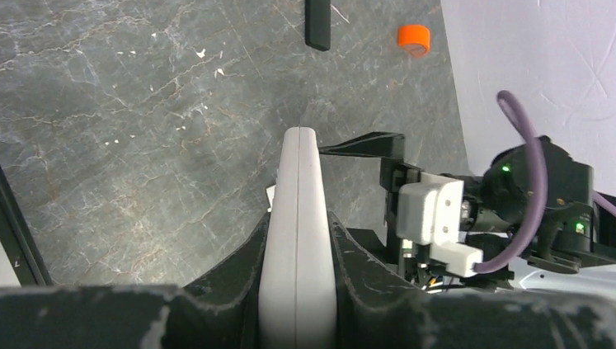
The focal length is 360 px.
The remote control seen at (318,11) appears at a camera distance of 0.451 meters.
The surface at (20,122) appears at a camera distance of 0.242 meters.
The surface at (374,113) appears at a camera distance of 0.552 meters.
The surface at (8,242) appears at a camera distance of 0.222 meters.
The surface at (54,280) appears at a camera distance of 0.255 meters.
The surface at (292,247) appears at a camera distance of 0.088 meters.
